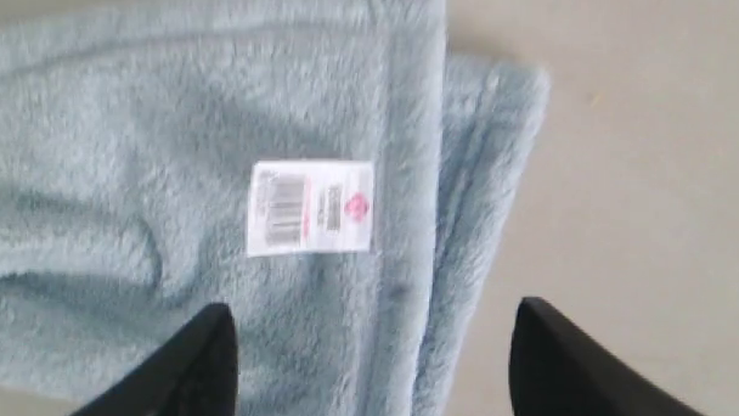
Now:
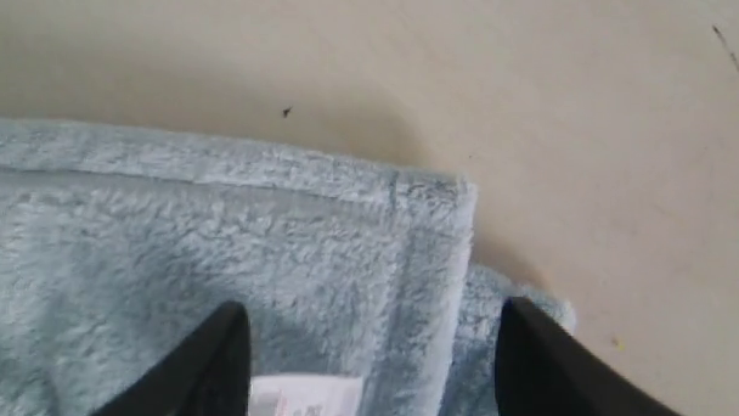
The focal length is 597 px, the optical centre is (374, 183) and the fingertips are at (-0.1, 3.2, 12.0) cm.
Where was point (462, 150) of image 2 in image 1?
out of view
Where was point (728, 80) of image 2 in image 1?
out of view
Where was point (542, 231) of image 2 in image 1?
[510, 11]
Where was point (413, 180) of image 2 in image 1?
out of view
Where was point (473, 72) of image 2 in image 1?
out of view
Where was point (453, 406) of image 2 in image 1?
[457, 176]
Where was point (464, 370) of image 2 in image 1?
[461, 147]
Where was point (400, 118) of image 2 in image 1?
out of view
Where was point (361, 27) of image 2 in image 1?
out of view
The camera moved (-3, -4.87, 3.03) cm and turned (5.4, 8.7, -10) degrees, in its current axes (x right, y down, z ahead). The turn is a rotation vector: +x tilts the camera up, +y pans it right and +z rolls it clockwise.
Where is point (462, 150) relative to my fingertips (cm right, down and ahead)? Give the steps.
In image 1: out of view, so can't triangulate
Depth ≈ 19.4 cm
Right of the camera = (x − centre x) × depth / focal length = (462 − 374) × 19.4 / 597 = 2.9 cm
Down from the camera = (y − centre y) × depth / focal length = (150 − 183) × 19.4 / 597 = -1.1 cm
From the fingertips = (right, down, depth) − fingertips = (2.9, -1.1, 19.4) − (-0.1, 3.2, 12.0) = (3.0, -4.3, 7.4) cm
Would closing now pinch that exact spot? no
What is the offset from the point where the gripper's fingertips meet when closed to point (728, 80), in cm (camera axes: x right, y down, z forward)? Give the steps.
In image 1: out of view, so can't triangulate
Depth ≈ 18.9 cm
Right of the camera ≈ 11.0 cm
Down from the camera ≈ -3.2 cm
From the fingertips = (right, down, depth) − fingertips = (11.0, -3.2, 18.9) − (-0.1, 3.2, 12.0) = (11.1, -6.4, 6.9) cm
Would closing now pinch that exact spot? no
